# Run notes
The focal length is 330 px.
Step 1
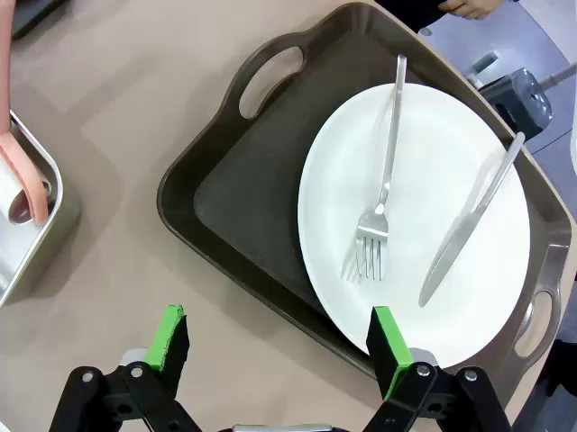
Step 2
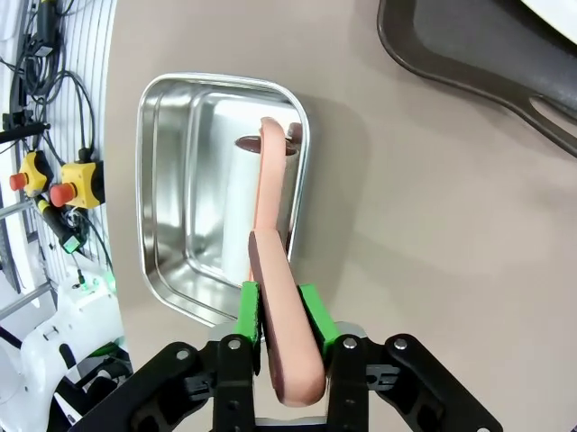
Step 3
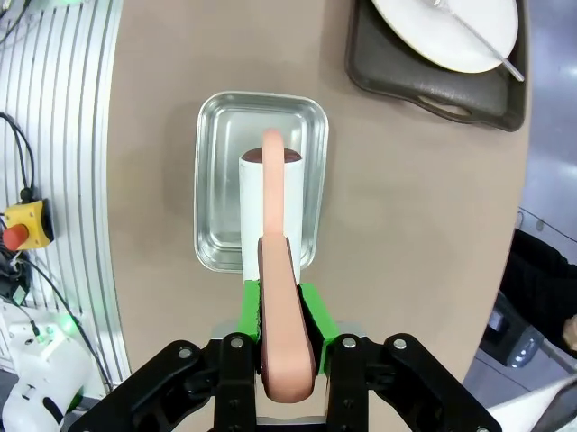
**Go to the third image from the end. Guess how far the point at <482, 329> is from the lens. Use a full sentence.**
The depth at the point at <482, 329> is 25.9 centimeters.

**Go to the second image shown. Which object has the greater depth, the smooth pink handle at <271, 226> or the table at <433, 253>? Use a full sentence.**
Between the smooth pink handle at <271, 226> and the table at <433, 253>, the more distant from the lens is the table.

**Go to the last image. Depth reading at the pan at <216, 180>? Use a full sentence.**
The range from the camera to the pan at <216, 180> is 36.3 centimeters.

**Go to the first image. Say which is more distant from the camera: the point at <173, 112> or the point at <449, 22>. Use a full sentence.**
Of the two, the point at <173, 112> and the point at <449, 22>, the farther is the point at <449, 22>.

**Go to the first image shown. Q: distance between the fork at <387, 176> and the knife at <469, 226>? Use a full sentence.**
From the fork at <387, 176> to the knife at <469, 226> it is 9.9 centimeters.

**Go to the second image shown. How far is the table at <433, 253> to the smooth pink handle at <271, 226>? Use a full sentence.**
In the real scene, the table at <433, 253> and the smooth pink handle at <271, 226> are separated by 12.2 centimeters, point to point.

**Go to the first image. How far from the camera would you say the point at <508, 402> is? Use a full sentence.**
The camera is separated from the point at <508, 402> by 28.1 centimeters.

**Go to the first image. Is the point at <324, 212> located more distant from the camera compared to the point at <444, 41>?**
no

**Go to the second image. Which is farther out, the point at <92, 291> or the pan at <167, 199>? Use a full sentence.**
Between the point at <92, 291> and the pan at <167, 199>, the more distant from the lens is the point at <92, 291>.

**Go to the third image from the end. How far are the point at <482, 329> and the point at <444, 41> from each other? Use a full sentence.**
The actual distance between the point at <482, 329> and the point at <444, 41> is close to 165.8 centimeters.

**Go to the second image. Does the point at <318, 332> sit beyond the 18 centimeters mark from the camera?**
no

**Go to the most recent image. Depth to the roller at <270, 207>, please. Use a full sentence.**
The roller at <270, 207> has a depth from the camera of 17.3 centimeters.

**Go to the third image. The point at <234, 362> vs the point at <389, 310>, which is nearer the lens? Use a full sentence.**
Looking at the point at <234, 362> and the point at <389, 310>, what sits nearer the lens is the point at <234, 362>.

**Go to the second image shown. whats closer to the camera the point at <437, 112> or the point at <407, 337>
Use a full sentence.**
For the point at <437, 112> versus the point at <407, 337>, closer to the camera is the point at <407, 337>.

